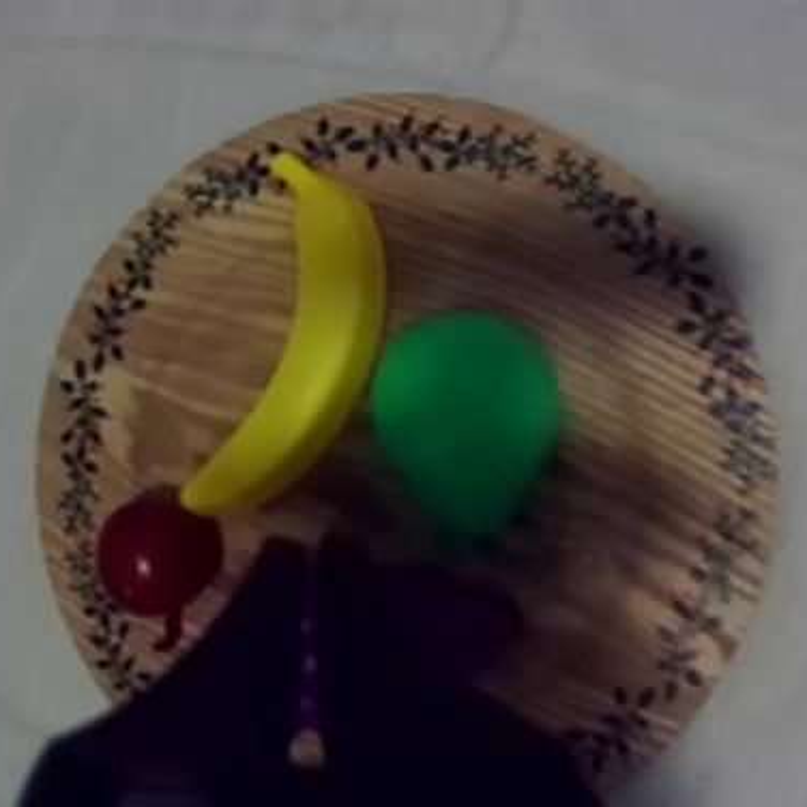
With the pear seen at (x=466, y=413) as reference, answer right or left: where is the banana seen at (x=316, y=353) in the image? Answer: Left
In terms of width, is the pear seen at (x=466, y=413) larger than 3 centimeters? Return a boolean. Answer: True
